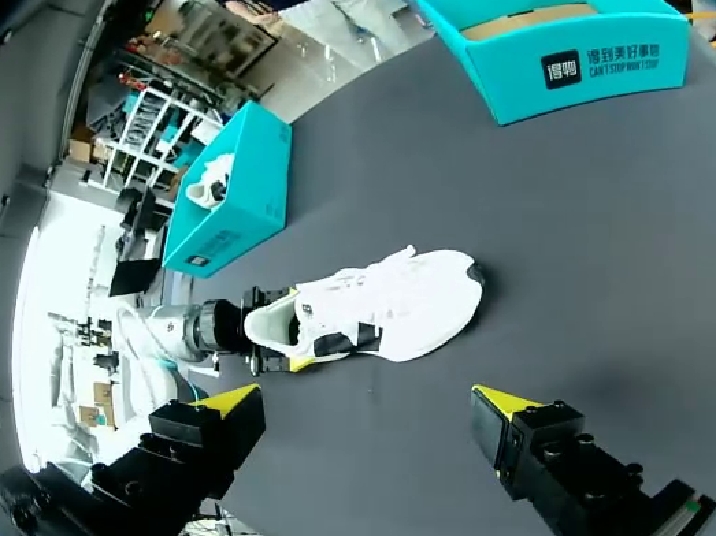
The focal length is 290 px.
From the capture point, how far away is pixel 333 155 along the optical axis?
20.39 inches

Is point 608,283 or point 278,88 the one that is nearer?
point 608,283

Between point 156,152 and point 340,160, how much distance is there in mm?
4027

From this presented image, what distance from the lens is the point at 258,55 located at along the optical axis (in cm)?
375.4

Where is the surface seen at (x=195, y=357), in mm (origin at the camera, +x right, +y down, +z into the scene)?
(-257, 136, 383)

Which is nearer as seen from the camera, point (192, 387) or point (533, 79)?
point (533, 79)

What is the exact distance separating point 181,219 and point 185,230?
36 mm

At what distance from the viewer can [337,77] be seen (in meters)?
2.17

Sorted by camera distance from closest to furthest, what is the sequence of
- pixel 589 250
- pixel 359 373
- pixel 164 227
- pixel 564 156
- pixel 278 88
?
pixel 589 250
pixel 564 156
pixel 359 373
pixel 164 227
pixel 278 88

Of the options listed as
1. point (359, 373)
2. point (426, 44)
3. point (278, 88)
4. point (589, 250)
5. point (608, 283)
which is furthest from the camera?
point (278, 88)

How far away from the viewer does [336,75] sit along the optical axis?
2.20m

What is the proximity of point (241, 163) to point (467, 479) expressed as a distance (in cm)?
60.9

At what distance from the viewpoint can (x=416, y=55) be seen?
1.527 feet

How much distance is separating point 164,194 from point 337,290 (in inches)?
173.83

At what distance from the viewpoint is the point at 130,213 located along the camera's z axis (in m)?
2.83

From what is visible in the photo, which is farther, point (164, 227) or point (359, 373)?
point (164, 227)

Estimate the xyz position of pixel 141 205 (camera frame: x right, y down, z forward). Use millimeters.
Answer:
(-2614, -796, 2700)

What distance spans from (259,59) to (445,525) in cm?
576.9

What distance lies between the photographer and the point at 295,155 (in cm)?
60.3

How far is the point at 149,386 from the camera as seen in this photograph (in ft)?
1.10

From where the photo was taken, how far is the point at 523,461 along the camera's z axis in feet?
0.19

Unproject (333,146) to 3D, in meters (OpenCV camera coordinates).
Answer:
(-0.049, -0.236, 0.525)

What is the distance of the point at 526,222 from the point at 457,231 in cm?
8.6
